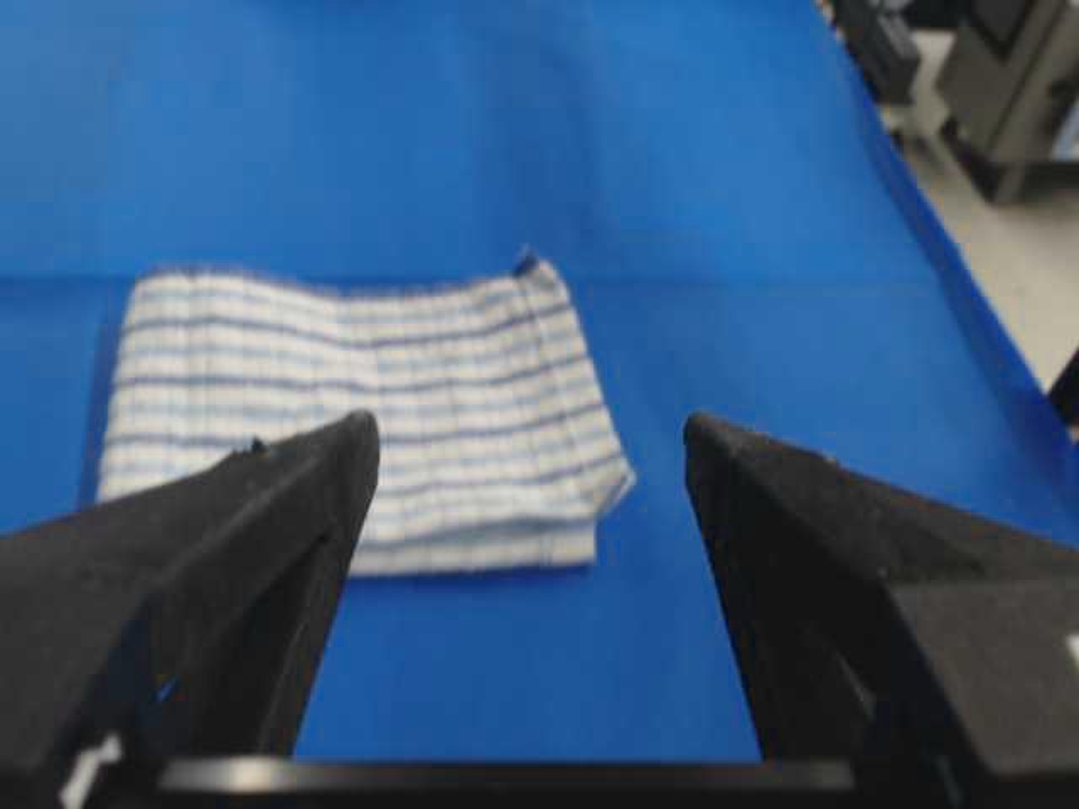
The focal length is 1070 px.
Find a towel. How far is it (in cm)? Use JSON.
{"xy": [503, 464], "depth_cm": 40.7}
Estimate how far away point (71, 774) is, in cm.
8.4
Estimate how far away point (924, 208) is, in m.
0.55
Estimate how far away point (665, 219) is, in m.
0.53
